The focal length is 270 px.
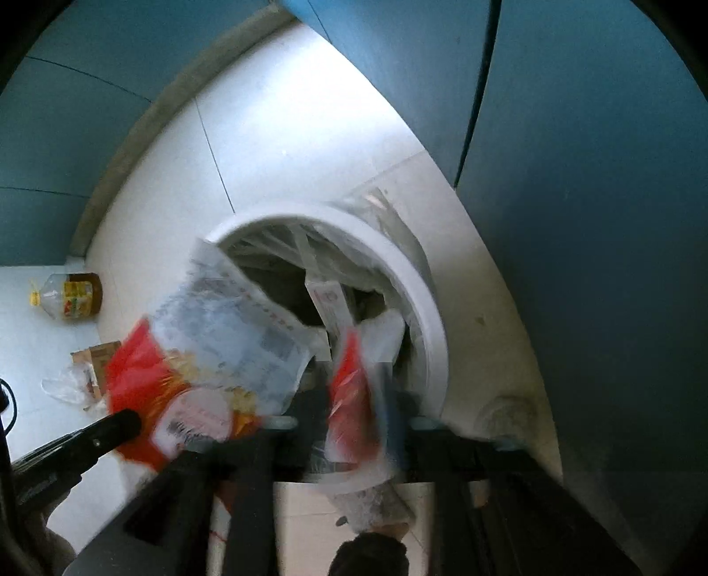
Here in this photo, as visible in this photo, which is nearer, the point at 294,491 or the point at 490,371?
the point at 490,371

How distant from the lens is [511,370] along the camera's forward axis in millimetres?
386

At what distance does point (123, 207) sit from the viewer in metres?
0.65

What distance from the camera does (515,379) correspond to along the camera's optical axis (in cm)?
38.2

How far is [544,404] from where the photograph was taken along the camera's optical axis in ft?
1.16

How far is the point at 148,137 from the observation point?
0.56m

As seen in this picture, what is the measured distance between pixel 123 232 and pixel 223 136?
49.0 centimetres

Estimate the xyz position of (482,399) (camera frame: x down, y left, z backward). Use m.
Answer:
(0.163, -0.218, -0.409)

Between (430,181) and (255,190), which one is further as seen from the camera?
(255,190)

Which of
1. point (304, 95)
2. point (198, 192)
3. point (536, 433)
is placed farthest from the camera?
point (198, 192)

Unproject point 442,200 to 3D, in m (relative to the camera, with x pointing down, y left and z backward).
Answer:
(-0.161, -0.141, -0.400)

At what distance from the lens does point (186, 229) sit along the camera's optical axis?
56.5 cm

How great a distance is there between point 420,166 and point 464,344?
29.6 cm

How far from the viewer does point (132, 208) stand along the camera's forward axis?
0.63m

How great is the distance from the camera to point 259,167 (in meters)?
0.49

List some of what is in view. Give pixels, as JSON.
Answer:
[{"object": "small red wrapper", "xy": [352, 399]}, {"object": "oil bottle", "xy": [73, 295]}]

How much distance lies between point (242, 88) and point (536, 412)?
0.93 m

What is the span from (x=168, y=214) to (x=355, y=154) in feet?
1.66
